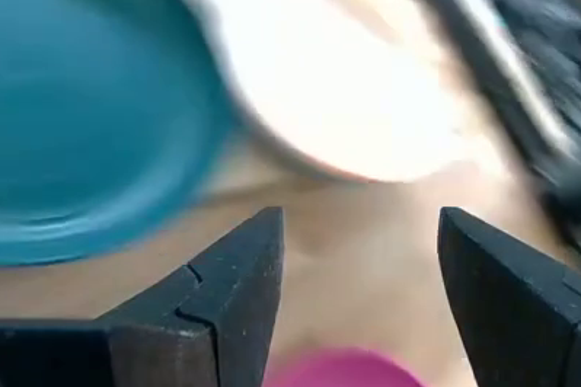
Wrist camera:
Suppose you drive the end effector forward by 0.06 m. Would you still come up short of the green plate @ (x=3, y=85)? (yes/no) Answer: yes
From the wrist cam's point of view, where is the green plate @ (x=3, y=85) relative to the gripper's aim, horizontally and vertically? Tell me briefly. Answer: Move the gripper 0.174 m left and 0.004 m up.
